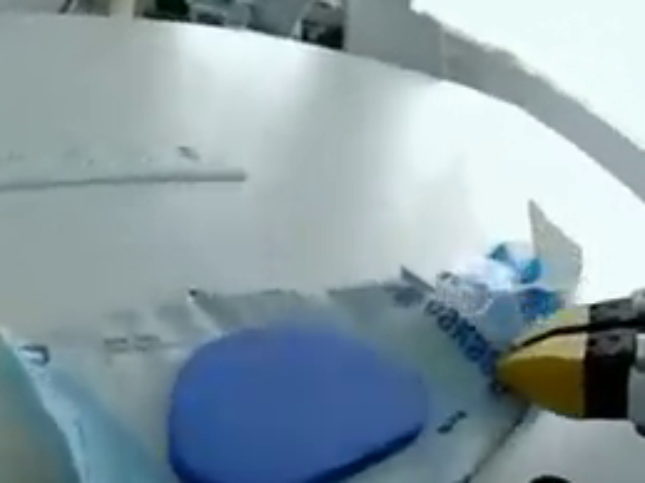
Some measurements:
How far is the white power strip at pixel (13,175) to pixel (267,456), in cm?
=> 21.3 centimetres.
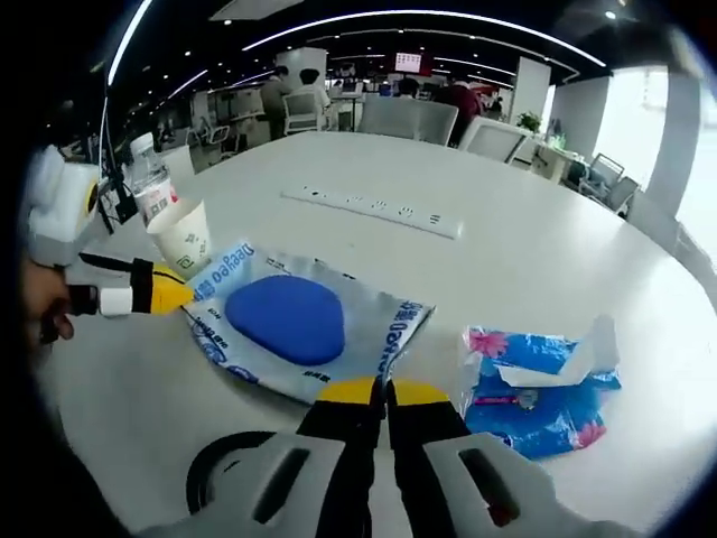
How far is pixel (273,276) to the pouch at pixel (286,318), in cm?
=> 5.4 centimetres.
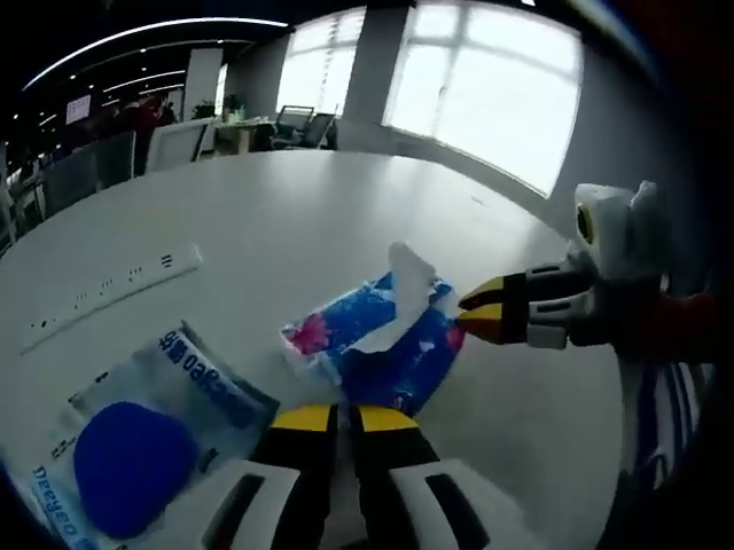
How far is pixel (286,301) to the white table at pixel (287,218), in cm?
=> 15.5 centimetres.
